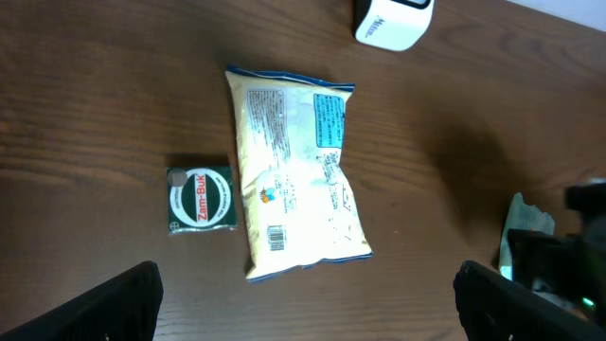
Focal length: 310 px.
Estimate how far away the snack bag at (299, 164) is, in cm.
31.5
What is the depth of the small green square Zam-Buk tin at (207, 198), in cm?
28.1
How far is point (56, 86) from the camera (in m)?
0.289
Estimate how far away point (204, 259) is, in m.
0.309
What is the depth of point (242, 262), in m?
0.321
